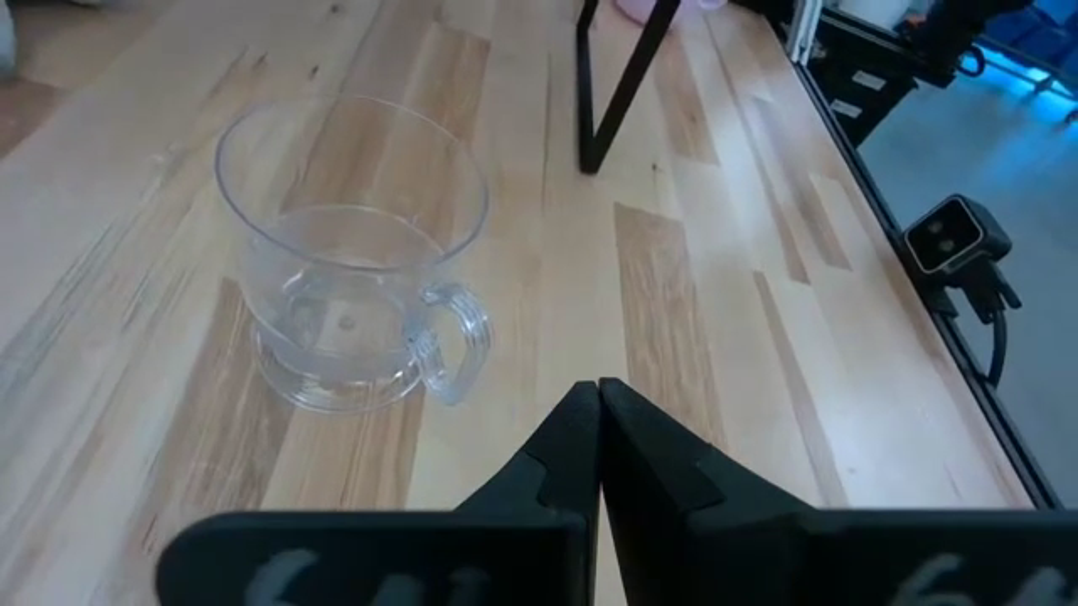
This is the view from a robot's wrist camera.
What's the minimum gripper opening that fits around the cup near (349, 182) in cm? I'd estimate 9.7 centimeters.
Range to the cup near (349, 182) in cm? The cup near (349, 182) sits about 26.4 centimeters away.
